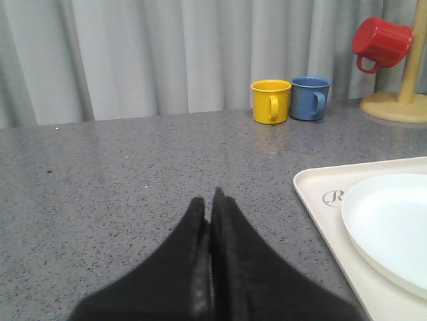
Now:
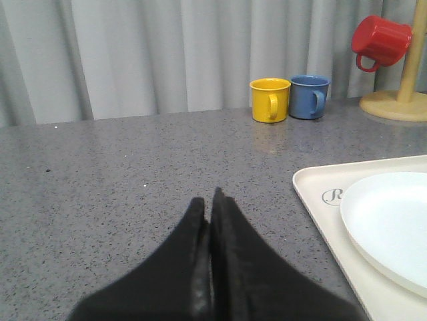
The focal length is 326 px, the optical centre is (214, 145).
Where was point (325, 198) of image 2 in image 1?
[326, 199]
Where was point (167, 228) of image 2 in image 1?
[168, 229]
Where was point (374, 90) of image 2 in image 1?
[375, 91]
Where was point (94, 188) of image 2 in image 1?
[95, 190]
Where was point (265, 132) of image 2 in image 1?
[265, 134]
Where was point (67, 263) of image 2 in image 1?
[68, 264]
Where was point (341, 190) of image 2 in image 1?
[342, 192]
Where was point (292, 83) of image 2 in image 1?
[293, 84]
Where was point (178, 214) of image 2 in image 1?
[179, 215]
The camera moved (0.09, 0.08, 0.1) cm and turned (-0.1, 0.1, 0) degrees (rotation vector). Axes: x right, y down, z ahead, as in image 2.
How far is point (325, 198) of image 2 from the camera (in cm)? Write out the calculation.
In image 1: (326, 199)
Lens distortion: small
Corrected for the turn = (326, 199) rotated by (0.1, -0.1, 0) degrees = (325, 198)
Parallax in x = 325 − 325 = 0 px, too small to triangulate
Depth ≈ 40.2 cm
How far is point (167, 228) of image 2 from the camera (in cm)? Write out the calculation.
In image 1: (168, 229)
Lens distortion: small
Corrected for the turn = (168, 229) rotated by (0.1, -0.1, 0) degrees = (167, 228)
Parallax in x = 167 − 167 = 0 px, too small to triangulate
Depth ≈ 37.5 cm
